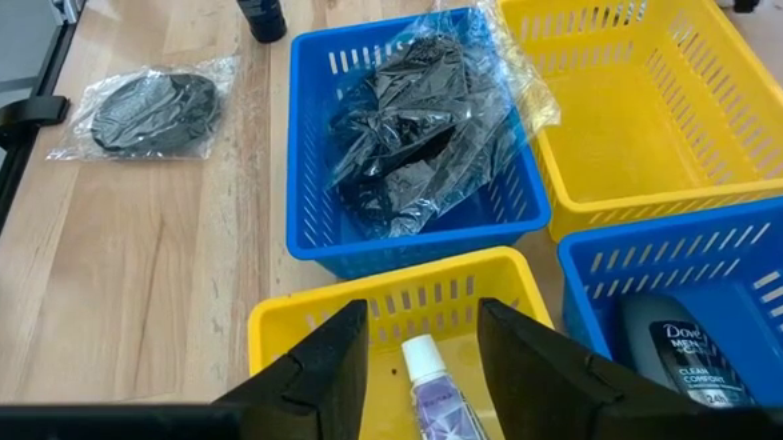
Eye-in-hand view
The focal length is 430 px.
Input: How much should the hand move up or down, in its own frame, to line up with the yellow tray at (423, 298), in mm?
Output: Down 31mm.
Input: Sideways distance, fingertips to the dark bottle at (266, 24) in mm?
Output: Left 100mm.
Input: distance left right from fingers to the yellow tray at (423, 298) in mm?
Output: Right 8mm.
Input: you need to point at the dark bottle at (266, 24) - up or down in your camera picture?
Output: Up.
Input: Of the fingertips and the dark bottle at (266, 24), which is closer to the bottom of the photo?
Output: The fingertips.
